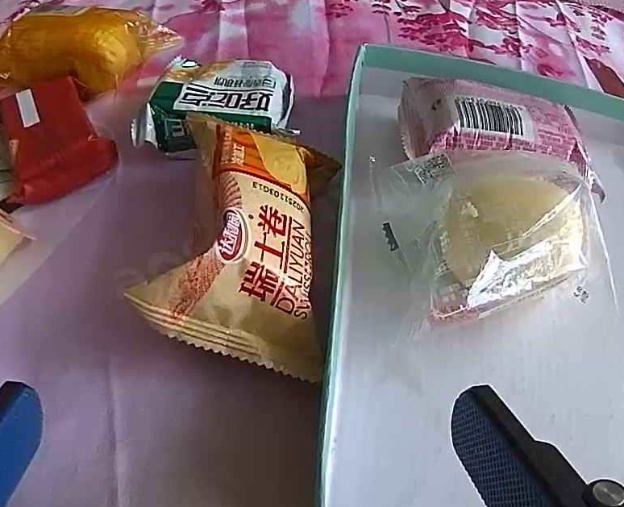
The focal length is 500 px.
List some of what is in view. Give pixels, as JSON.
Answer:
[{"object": "box", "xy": [343, 318]}]

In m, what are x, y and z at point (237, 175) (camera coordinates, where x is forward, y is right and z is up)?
(0.165, -0.025, 0.026)

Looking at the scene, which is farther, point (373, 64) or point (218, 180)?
point (373, 64)

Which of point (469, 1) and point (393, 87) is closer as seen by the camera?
point (393, 87)

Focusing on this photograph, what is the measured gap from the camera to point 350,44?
0.288 m

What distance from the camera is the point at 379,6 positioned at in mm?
327

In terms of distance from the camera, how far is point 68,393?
0.156 meters

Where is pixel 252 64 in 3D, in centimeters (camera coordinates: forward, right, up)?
(23.0, -2.7, 9.3)

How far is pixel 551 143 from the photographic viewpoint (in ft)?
0.669

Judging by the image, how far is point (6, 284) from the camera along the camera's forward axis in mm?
177

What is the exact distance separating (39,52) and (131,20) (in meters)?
0.055

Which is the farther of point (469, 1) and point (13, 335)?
point (469, 1)

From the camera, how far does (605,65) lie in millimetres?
323

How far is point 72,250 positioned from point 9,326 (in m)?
0.043

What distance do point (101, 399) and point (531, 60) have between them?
1.076 ft

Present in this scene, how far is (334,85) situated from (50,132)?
0.153 metres

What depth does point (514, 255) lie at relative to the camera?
0.154 metres

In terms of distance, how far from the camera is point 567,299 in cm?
19.3
